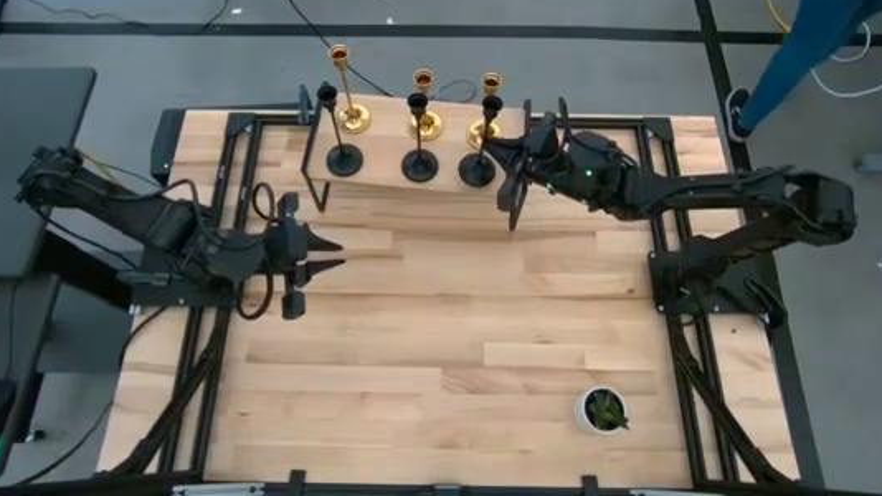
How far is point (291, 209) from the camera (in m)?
0.763
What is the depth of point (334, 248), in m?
0.809
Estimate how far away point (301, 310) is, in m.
0.724
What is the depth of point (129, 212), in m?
0.684
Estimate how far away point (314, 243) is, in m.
0.784
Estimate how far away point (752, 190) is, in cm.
68.9
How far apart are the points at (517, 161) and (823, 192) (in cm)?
41.3
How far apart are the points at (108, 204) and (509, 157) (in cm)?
57.3
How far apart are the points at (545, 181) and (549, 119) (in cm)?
10.6
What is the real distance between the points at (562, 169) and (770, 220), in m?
0.308
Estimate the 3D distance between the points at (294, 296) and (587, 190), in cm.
45.7
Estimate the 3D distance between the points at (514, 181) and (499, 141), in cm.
9.4
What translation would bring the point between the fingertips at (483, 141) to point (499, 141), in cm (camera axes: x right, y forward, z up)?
2.6, -1.5, -0.2
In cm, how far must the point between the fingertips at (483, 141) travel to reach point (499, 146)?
3.1
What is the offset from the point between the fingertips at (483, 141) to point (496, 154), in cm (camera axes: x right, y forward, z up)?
2.0, -1.8, -2.4
